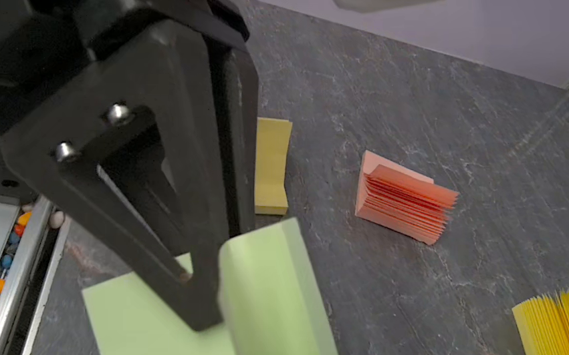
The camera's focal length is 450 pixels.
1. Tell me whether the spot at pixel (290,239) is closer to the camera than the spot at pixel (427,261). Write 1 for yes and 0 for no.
1
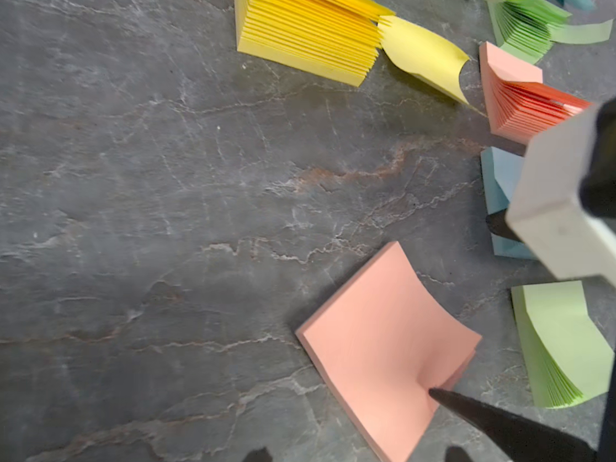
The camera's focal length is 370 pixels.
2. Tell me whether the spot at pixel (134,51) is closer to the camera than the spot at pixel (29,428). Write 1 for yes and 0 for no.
0
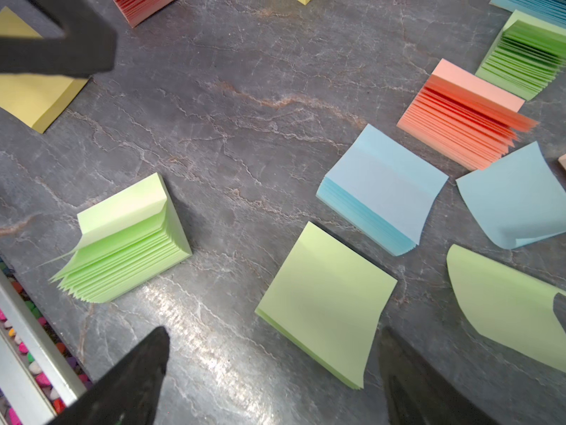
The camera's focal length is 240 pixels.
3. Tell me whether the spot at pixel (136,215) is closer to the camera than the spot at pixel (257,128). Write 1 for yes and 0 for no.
1
